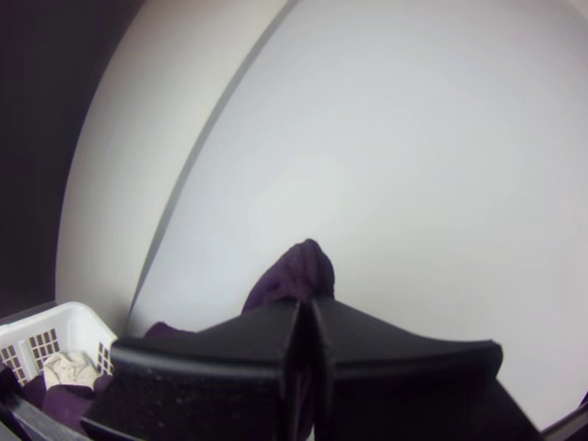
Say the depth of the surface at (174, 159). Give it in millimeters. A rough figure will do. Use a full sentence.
Along the camera's viewing axis, the surface at (174, 159) is 629 millimetres out.
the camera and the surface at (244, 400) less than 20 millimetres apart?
nope
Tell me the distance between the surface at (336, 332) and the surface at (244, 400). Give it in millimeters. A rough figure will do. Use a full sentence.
The 3D distance between the surface at (336, 332) and the surface at (244, 400) comes to 28 millimetres.
